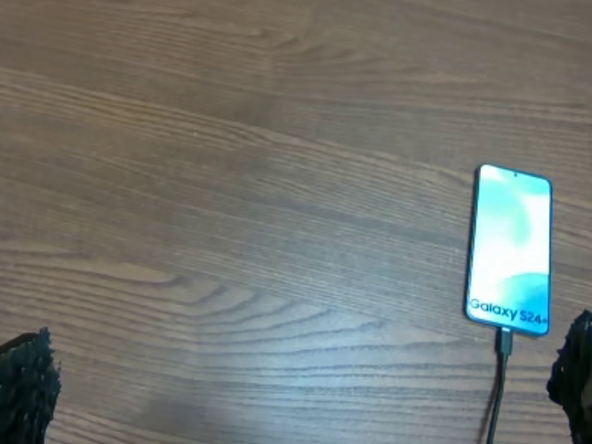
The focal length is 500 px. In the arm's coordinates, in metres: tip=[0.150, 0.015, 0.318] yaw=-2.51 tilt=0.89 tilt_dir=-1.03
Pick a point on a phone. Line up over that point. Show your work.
Phone: at (510, 249)
Where the gripper would land: (239, 398)
Gap right in the picture: about 0.245 m
Gap up in the picture: about 0.132 m
Picture right, in the arm's axes = (cos(yaw), sin(yaw)) = (cos(-2.51), sin(-2.51)) = (-0.807, -0.590)
Picture up, in the arm's axes = (-sin(yaw), cos(yaw)) = (0.590, -0.807)
Move = gap right * picture right + gap up * picture up = 0.245 * (-0.807, -0.590) + 0.132 * (0.590, -0.807) = (-0.120, -0.251) m
New position = tip + move = (0.150, 0.015) + (-0.120, -0.251) = (0.030, -0.236) m
Distance to move = sqrt((-0.120)^2 + (-0.251)^2) = 0.278 m
Lined up to begin with (within 0.02 m)? 0.278 >= 0.02, so no
